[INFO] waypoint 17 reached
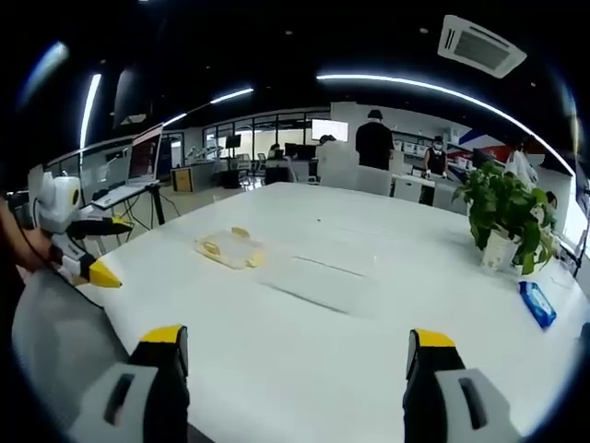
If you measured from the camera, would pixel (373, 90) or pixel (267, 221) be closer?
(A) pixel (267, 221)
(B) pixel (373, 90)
(A) pixel (267, 221)
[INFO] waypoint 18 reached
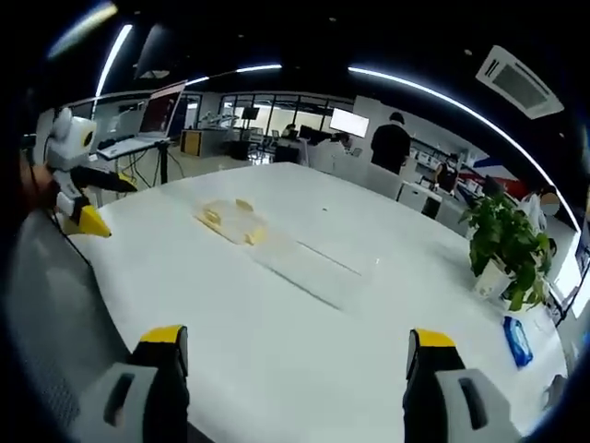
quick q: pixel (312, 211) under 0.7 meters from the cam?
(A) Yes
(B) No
(A) Yes
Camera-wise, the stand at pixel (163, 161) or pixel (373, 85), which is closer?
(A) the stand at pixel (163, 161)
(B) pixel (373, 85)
(A) the stand at pixel (163, 161)
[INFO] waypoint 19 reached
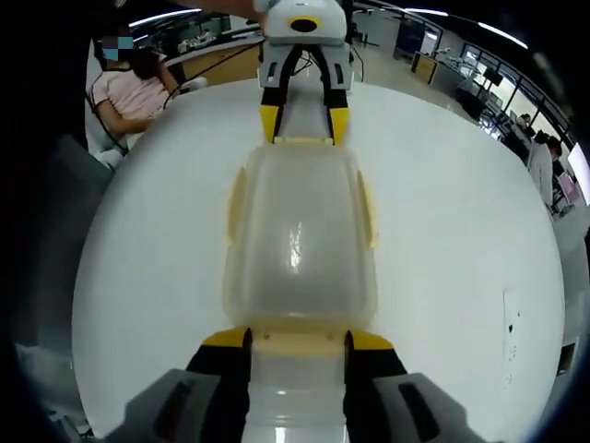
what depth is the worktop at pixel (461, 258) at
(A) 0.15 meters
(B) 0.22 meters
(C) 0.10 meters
(A) 0.15 meters
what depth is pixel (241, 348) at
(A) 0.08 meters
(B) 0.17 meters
(A) 0.08 meters
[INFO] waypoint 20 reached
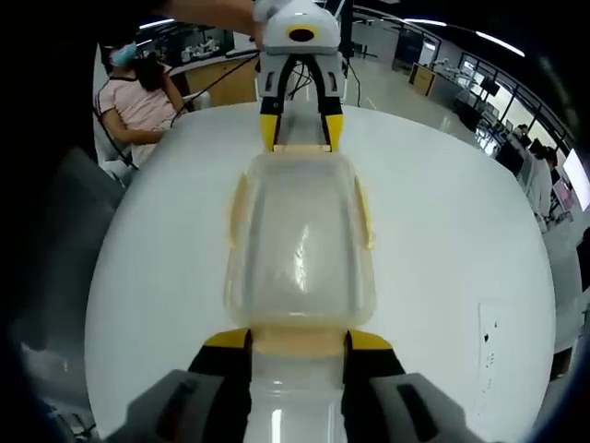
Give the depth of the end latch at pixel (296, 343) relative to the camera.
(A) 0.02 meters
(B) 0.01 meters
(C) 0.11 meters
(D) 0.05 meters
(C) 0.11 meters
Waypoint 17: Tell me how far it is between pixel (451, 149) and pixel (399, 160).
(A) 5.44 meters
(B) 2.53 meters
(B) 2.53 meters
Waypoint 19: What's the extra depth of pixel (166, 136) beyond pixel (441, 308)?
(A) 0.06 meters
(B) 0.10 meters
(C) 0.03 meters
(B) 0.10 meters
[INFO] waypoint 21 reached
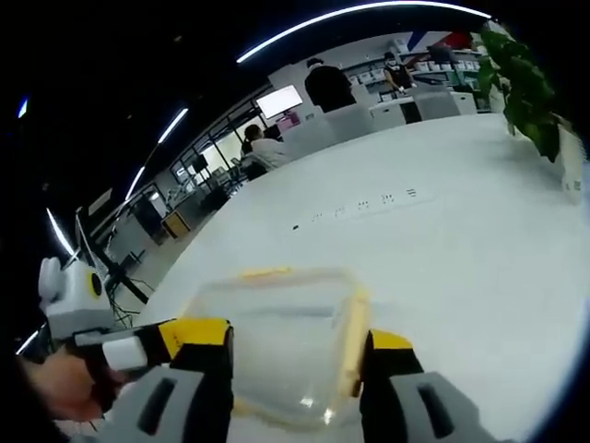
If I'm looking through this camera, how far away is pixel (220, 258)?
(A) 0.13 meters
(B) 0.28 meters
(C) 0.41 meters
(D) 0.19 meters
(C) 0.41 meters
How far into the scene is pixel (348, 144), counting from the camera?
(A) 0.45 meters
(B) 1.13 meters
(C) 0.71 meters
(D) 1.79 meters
(C) 0.71 meters
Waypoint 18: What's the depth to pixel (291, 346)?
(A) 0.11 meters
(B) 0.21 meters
(B) 0.21 meters
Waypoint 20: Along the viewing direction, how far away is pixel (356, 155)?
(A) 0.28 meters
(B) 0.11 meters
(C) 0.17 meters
(A) 0.28 meters
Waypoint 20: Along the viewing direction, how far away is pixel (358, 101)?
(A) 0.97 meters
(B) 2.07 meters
(B) 2.07 meters
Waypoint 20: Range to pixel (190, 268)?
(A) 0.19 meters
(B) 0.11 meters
(A) 0.19 meters
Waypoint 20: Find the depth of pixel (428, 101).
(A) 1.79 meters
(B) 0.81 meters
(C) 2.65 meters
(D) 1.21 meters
(C) 2.65 meters
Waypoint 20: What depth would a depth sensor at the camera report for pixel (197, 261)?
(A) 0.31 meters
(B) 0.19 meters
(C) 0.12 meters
(B) 0.19 meters
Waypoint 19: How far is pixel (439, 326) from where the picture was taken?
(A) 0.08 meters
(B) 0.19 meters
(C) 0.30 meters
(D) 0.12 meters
(D) 0.12 meters
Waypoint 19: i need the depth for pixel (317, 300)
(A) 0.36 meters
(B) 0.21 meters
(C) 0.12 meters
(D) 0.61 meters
(C) 0.12 meters
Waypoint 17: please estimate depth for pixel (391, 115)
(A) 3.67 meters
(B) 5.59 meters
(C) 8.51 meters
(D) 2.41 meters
(A) 3.67 meters
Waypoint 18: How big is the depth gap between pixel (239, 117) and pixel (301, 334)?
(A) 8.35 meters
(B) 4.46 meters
(B) 4.46 meters
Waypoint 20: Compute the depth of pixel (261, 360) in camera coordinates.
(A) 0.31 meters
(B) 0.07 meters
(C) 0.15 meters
(C) 0.15 meters
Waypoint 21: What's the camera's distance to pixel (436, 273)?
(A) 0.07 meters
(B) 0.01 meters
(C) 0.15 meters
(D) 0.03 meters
(C) 0.15 meters
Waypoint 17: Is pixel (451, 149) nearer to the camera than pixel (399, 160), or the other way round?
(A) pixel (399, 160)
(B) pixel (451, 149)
(A) pixel (399, 160)
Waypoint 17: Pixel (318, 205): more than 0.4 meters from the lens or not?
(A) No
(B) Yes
(B) Yes
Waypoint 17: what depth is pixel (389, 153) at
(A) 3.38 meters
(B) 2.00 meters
(B) 2.00 meters
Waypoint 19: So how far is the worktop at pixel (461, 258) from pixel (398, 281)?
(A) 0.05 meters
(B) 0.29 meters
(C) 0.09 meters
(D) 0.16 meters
(C) 0.09 meters
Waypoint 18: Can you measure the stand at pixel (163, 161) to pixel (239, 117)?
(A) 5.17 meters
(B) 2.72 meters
(A) 5.17 meters
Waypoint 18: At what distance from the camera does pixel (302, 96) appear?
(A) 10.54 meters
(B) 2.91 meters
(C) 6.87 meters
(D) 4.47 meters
(D) 4.47 meters
